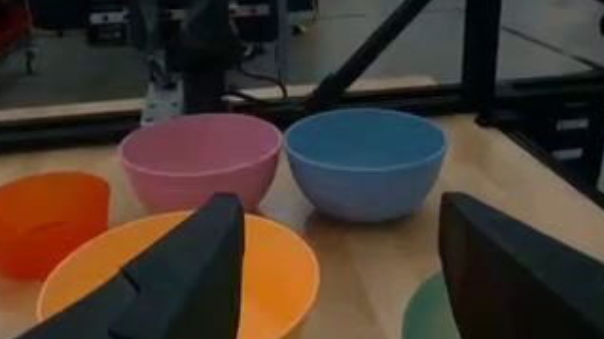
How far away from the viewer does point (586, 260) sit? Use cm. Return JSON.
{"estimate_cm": 7.9}
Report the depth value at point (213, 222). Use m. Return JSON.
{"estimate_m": 0.092}
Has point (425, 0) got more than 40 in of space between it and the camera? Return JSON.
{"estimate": false}
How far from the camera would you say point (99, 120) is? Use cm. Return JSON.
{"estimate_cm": 78.2}
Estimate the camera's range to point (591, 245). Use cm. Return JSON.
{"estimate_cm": 51.7}
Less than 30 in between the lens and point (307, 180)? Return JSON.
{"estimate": true}
